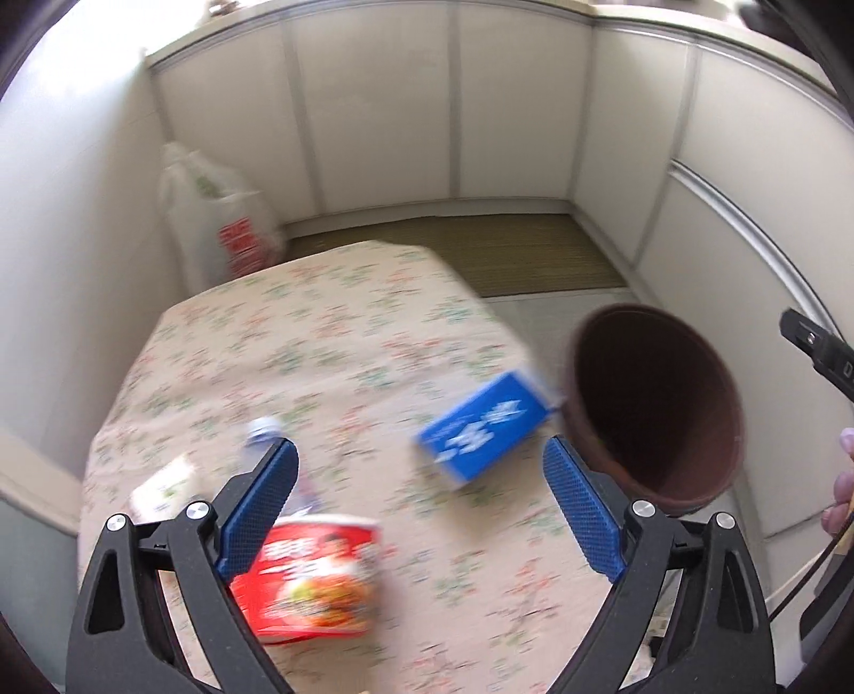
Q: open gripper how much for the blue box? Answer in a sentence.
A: It measures about 2.2 in.
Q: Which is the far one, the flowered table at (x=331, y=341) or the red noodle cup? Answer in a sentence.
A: The more distant is the flowered table.
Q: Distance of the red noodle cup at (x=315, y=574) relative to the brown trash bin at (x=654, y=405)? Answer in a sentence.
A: My estimate is 19.8 in.
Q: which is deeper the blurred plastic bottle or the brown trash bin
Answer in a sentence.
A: The brown trash bin, it's more distant.
